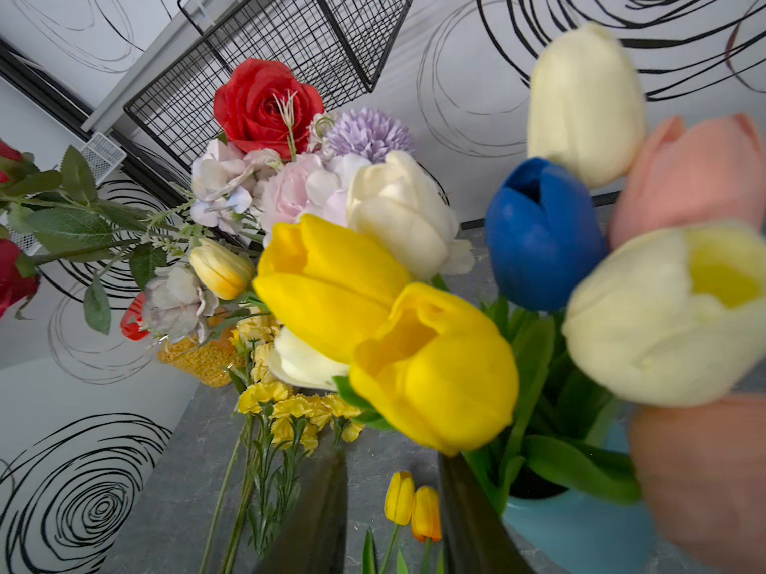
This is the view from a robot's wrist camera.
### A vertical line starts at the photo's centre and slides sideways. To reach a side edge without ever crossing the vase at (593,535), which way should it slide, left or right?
left

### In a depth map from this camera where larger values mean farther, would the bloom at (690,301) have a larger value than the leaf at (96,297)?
no

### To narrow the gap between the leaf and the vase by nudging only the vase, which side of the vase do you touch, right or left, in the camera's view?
right

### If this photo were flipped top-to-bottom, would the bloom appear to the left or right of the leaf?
right

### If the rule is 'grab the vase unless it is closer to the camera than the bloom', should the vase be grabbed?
yes

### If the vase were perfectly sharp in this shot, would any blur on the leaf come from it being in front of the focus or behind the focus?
behind the focus

